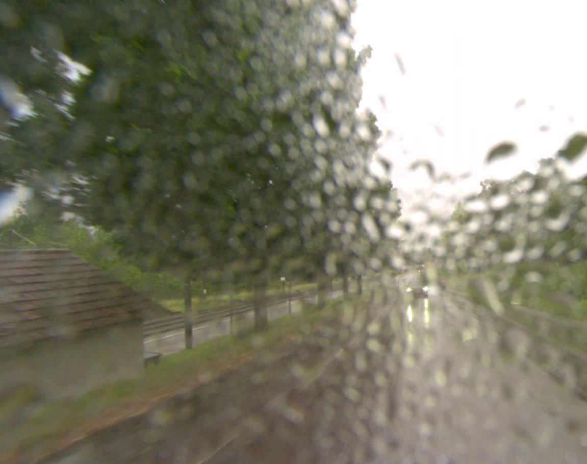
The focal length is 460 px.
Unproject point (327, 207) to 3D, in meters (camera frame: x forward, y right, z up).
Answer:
(15.45, 1.24, 0.77)

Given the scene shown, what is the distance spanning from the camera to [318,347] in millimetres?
10672

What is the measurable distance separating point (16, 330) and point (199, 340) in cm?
1907

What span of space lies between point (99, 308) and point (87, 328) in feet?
4.44

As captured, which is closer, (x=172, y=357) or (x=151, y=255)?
(x=151, y=255)

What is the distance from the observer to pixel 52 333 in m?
11.6

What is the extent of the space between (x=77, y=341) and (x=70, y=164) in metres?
5.91

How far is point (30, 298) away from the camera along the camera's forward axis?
500 inches

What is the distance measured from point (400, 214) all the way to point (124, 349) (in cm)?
2294

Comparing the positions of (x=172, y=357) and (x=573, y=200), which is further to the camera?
(x=573, y=200)

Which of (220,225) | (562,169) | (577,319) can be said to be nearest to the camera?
(220,225)

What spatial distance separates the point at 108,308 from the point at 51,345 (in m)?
2.61

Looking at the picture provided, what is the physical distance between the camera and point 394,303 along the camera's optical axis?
29355 mm

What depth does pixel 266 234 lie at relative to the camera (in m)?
12.8

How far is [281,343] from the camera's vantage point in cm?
1079

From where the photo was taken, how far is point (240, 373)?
26.7 ft

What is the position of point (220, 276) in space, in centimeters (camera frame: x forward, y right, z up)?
(1325, -168, -121)

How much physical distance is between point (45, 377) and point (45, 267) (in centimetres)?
377

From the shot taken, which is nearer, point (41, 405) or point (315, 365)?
point (315, 365)

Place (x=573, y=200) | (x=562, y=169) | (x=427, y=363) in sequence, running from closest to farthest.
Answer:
1. (x=427, y=363)
2. (x=573, y=200)
3. (x=562, y=169)

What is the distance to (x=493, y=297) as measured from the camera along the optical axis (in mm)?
29981

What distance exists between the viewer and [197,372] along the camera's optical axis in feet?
25.1

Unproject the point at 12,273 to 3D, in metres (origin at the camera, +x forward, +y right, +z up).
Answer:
(13.56, -6.20, -1.11)
